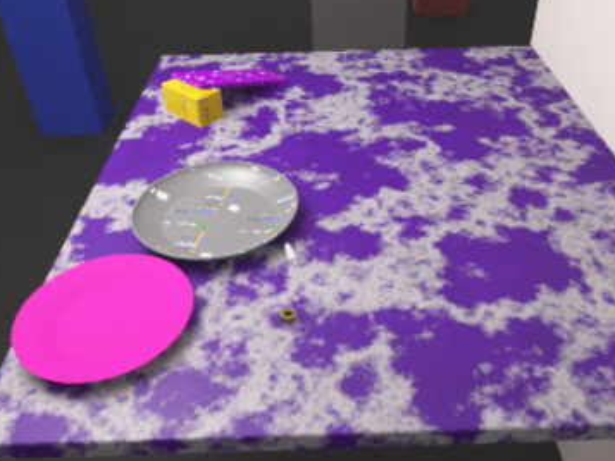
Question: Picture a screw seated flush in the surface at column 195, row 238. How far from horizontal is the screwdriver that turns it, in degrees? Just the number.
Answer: 90

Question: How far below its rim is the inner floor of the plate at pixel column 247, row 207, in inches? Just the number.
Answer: 1

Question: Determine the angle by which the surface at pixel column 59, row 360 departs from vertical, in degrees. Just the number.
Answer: 70

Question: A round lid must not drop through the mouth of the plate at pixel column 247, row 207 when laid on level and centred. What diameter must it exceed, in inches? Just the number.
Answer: 10

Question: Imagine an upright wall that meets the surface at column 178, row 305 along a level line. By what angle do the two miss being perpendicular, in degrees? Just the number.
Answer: 23

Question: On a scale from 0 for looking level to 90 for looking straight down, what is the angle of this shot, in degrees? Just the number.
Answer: 39

